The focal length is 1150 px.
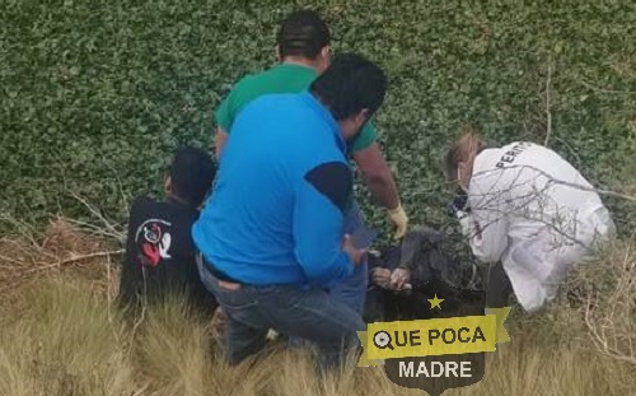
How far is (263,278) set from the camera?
4314 mm

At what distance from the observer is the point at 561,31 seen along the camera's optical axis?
883cm

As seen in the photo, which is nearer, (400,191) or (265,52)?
(400,191)

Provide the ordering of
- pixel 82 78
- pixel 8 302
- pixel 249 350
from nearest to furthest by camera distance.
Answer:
pixel 249 350
pixel 8 302
pixel 82 78

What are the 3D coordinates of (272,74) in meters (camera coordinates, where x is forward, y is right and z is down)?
(4.97, -0.19, -0.53)

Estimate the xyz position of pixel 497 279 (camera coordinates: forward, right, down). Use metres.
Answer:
(5.16, 0.82, 0.37)

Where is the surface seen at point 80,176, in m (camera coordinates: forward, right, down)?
(7.46, -1.51, -0.14)

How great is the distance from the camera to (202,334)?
5.07 meters

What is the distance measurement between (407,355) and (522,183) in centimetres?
103

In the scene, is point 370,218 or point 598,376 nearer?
point 598,376

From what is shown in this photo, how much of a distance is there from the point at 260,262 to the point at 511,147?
4.31 feet

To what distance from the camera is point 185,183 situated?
5079mm

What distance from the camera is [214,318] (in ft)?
17.3

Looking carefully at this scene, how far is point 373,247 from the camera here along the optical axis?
6310mm

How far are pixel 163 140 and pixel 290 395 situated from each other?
367 centimetres

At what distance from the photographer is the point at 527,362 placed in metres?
4.46

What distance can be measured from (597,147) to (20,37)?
4.67 m

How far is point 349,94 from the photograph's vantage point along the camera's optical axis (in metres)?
4.17

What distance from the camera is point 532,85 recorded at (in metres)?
8.04

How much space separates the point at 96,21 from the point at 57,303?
14.4 feet

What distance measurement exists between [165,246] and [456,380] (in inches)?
58.0

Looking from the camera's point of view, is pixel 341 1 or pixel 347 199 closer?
pixel 347 199

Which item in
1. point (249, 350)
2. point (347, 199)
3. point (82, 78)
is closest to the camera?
point (347, 199)
